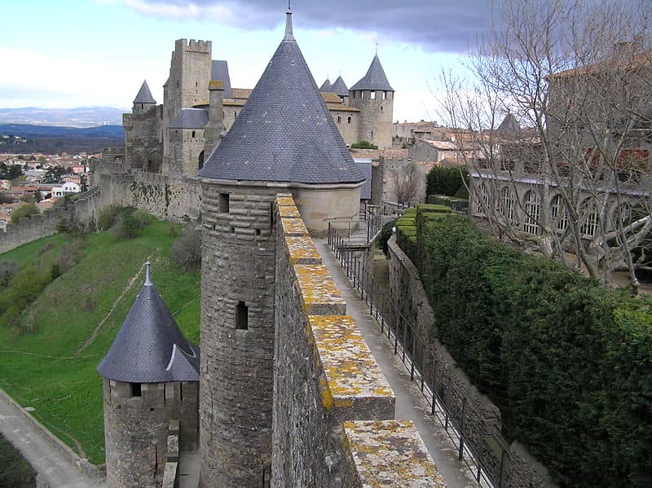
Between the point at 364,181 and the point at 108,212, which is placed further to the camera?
the point at 108,212

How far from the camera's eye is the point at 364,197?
2225cm

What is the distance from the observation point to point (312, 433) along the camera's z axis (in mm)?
4227

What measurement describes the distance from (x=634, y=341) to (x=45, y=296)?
3478 centimetres

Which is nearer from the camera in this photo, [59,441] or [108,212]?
[59,441]

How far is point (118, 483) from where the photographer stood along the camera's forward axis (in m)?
13.9

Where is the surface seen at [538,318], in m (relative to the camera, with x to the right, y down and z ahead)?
(2.70, 0.95, 8.48)

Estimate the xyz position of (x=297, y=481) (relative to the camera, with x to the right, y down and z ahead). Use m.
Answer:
(-0.21, 1.75, 4.91)

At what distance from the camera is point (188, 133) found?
150 ft

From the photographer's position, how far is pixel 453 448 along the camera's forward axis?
189 inches

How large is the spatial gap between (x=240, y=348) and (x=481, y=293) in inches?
159

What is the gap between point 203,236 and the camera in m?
11.1

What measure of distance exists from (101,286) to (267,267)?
86.7 feet

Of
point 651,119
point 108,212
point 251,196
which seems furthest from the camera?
point 108,212

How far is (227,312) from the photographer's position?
34.3 feet

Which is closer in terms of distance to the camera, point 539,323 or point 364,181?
point 539,323

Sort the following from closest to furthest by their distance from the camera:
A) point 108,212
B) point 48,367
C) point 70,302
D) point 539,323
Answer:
point 539,323
point 48,367
point 70,302
point 108,212

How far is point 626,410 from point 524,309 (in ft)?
9.36

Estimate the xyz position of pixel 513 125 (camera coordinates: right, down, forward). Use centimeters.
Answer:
(466, -293, 1653)

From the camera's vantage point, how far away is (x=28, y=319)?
3391 centimetres

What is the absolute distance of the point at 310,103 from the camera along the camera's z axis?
10.7 meters

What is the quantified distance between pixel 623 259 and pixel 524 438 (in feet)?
21.2

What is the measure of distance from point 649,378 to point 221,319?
253 inches
